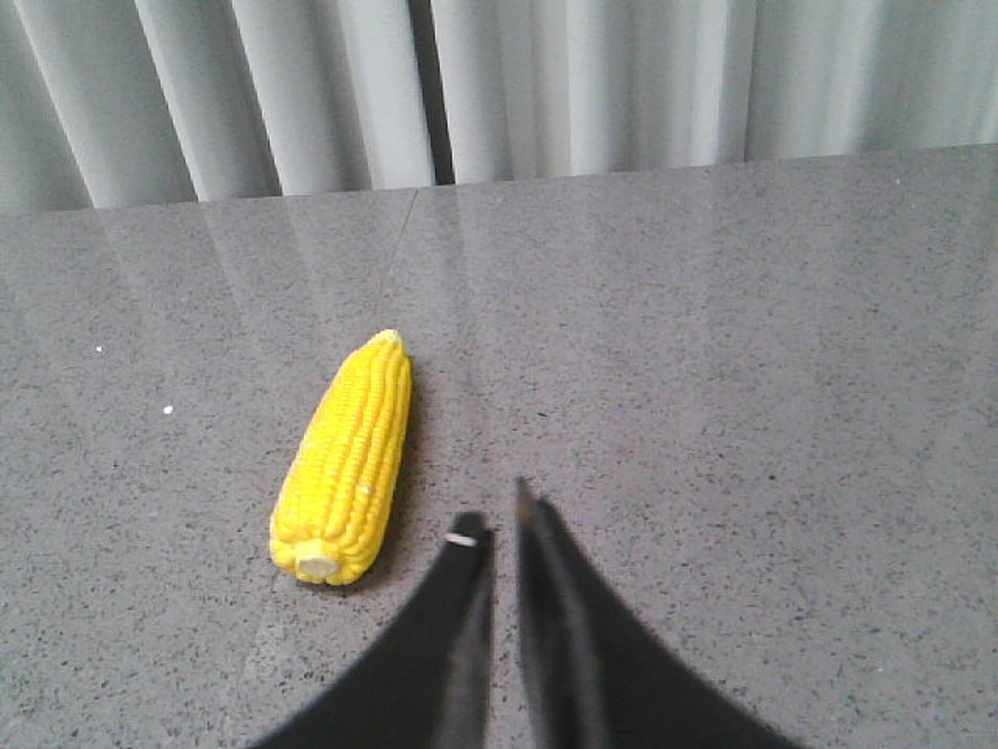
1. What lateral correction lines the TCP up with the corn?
left 7.3 cm
